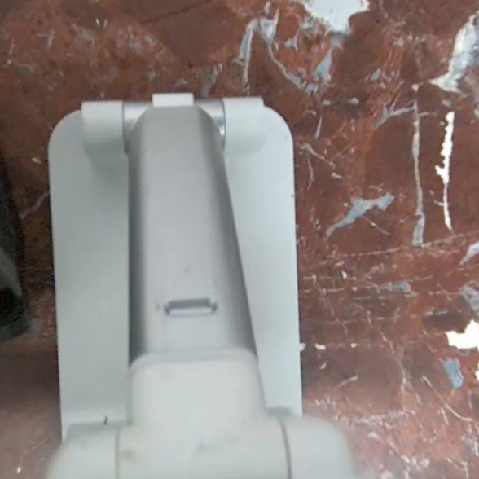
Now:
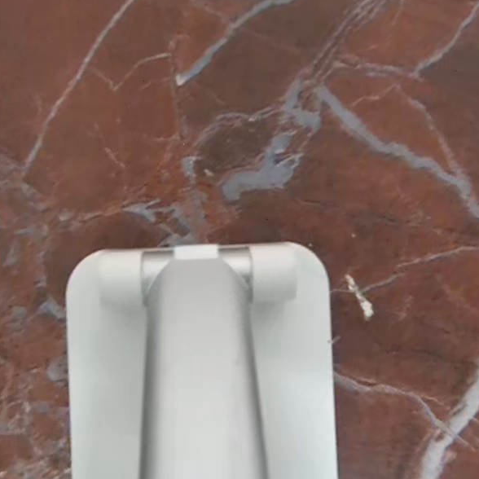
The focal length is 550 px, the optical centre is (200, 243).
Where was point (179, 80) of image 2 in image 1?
out of view
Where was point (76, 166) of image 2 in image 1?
out of view
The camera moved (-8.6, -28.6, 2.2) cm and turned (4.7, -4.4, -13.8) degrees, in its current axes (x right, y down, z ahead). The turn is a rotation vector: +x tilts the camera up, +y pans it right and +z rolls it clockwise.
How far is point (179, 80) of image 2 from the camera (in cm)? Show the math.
Match in image 1: out of view, so can't triangulate
Estimated depth ≈ 14.7 cm
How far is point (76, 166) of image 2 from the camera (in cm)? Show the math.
Match in image 1: out of view, so can't triangulate
Estimated depth ≈ 14.6 cm
